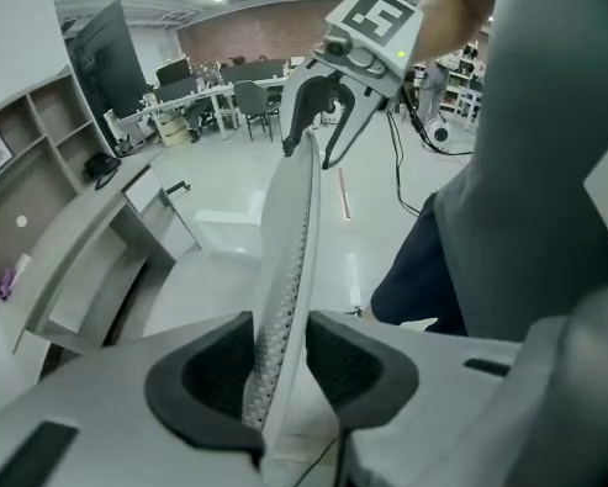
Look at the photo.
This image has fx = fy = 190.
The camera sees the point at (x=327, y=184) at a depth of 162.5 centimetres.
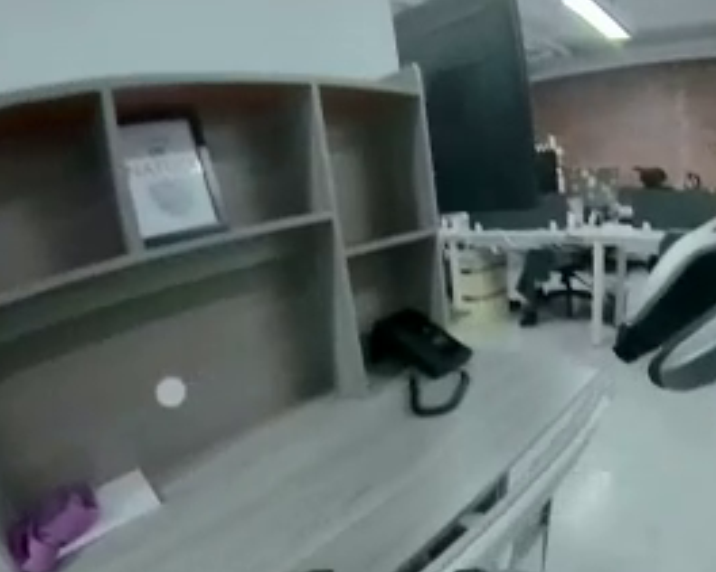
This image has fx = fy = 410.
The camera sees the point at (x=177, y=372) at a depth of 66.6 centimetres.
